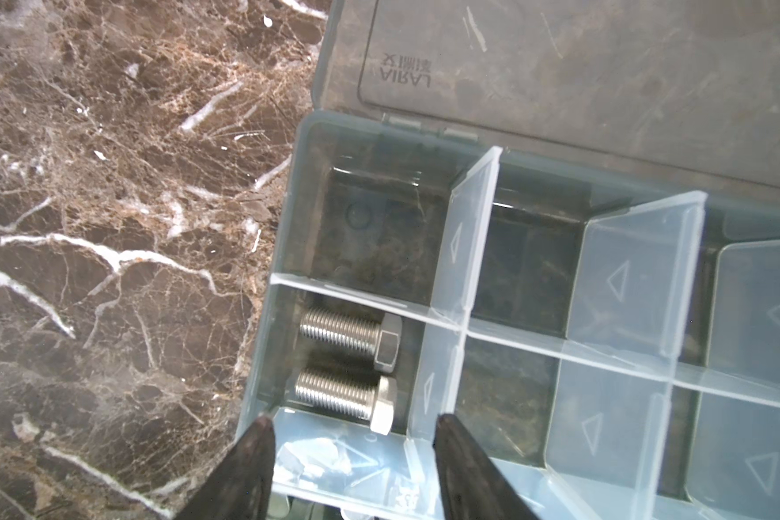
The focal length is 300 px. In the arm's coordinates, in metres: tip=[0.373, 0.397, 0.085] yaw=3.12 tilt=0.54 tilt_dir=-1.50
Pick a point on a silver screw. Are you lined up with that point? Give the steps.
Silver screw: pixel (366, 402)
Where the gripper would land: (361, 379)
Error right in the image ≈ 0.003 m
Error up in the image ≈ -0.008 m
Image right, in the arm's axes = (cos(yaw), sin(yaw)) = (cos(3.12), sin(3.12)) = (-1.000, 0.022)
Image up, in the arm's axes = (-sin(yaw), cos(yaw)) = (-0.022, -1.000)
Move = error right × image right + error up × image up = 0.003 × (-1.000, 0.022) + (-0.008) × (-0.022, -1.000) = (-0.003, 0.008) m
Goal = tip + move = (0.373, 0.397) + (-0.003, 0.008) = (0.370, 0.405) m
Distance to move = √((-0.003)² + 0.008²) = 0.009 m
Lined up (within 0.02 m)? 0.009 < 0.02, so yes
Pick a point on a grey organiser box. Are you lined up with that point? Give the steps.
Grey organiser box: pixel (572, 258)
Where the gripper would land: (361, 379)
Error right in the image ≈ 0.113 m
Error up in the image ≈ 0.058 m
Image right, in the arm's axes = (cos(yaw), sin(yaw)) = (cos(3.12), sin(3.12)) = (-1.000, 0.022)
Image up, in the arm's axes = (-sin(yaw), cos(yaw)) = (-0.022, -1.000)
Move = error right × image right + error up × image up = 0.113 × (-1.000, 0.022) + 0.058 × (-0.022, -1.000) = (-0.114, -0.056) m
Goal = tip + move = (0.373, 0.397) + (-0.114, -0.056) = (0.259, 0.341) m
Distance to move = √((-0.114)² + (-0.056)²) = 0.127 m
Lined up (within 0.02 m)? 0.127 ≥ 0.02, so no
